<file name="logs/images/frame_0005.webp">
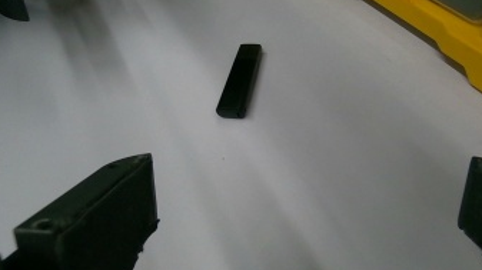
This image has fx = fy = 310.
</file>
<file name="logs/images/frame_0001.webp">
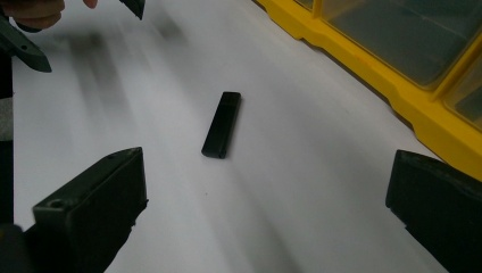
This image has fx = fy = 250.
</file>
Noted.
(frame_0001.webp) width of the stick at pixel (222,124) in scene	1.8 cm
